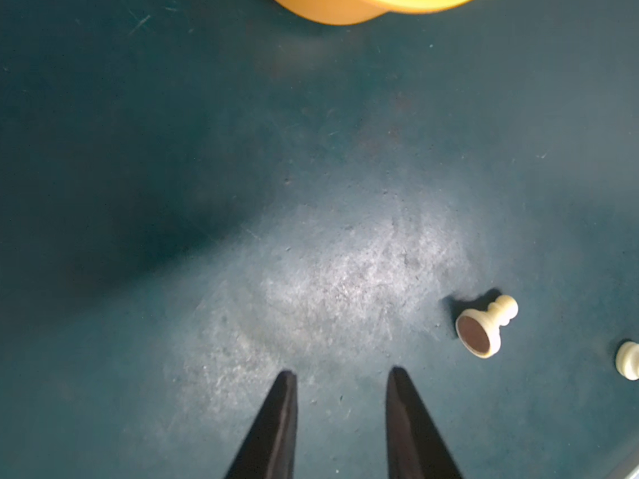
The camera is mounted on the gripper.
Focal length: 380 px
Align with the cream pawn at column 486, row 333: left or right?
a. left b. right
b.
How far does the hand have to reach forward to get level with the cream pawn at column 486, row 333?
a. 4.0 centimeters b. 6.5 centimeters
b.
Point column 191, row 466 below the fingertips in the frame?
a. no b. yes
b.
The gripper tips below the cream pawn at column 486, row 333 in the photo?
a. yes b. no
a.
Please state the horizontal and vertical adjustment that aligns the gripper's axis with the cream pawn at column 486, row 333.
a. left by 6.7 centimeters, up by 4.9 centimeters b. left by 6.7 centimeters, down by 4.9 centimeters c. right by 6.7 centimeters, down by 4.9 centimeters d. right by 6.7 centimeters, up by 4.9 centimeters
c.
